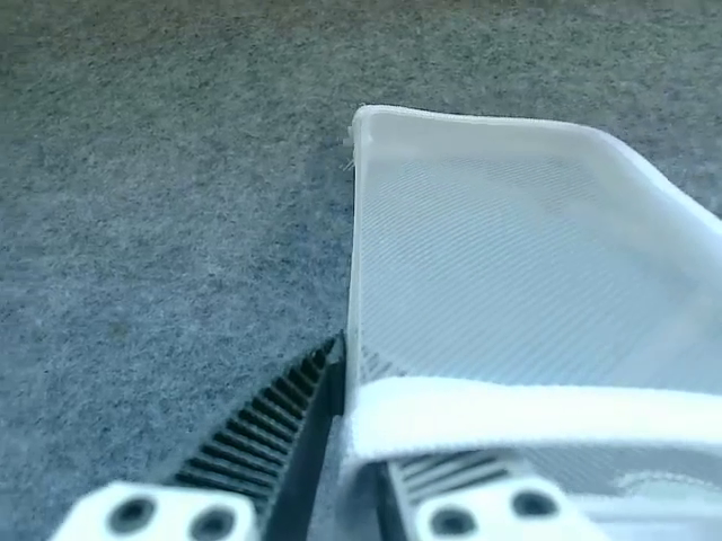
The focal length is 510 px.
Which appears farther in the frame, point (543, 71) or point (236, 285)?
point (543, 71)

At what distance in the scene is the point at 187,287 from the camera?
0.247 m

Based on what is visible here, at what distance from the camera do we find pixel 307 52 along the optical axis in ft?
1.117

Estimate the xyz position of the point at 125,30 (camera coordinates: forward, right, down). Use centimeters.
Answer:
(37.2, -17.2, -17.3)

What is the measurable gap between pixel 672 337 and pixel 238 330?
0.592ft

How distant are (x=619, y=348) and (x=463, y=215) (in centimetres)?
8.5

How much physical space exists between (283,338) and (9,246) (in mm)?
163

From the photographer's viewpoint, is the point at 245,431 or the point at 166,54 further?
the point at 166,54

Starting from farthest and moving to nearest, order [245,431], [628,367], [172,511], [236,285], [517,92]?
[517,92], [236,285], [628,367], [245,431], [172,511]

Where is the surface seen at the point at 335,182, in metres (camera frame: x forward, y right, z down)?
(0.276, -0.015, -0.047)

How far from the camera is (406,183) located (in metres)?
0.245

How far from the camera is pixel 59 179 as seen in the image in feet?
0.965

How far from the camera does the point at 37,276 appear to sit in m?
0.258

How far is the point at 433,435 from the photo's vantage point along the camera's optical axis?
9.2cm

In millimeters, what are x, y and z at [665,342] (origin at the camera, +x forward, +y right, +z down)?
(199, 117, 29)

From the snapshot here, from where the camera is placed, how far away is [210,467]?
0.286ft

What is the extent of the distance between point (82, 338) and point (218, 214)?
88 millimetres

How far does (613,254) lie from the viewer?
221 millimetres

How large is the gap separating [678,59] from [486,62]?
0.114 m

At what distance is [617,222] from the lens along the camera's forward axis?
8.94 inches

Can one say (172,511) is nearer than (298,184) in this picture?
Yes

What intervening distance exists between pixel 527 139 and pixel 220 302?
0.170 meters

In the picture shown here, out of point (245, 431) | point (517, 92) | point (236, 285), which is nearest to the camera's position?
point (245, 431)
